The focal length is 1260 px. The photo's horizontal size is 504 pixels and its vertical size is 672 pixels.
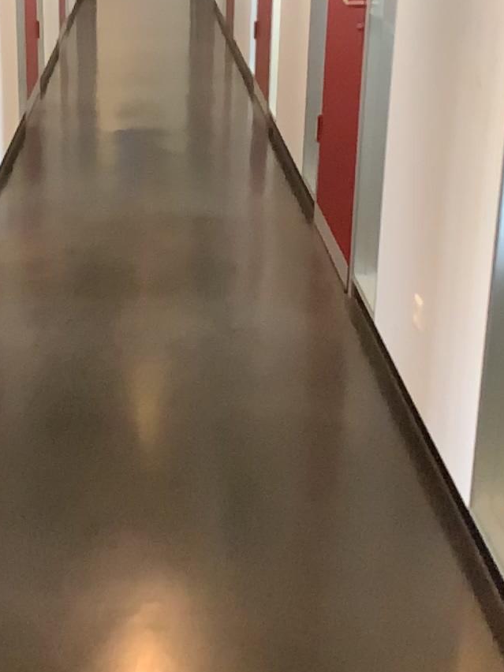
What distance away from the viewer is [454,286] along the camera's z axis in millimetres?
3246

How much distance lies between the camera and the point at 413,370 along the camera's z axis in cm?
366

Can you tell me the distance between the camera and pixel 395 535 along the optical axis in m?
3.07

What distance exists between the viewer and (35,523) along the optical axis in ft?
10.1

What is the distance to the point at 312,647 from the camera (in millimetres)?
2639

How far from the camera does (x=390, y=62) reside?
389cm

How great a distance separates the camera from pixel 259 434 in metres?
3.56

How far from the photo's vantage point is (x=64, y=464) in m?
3.37
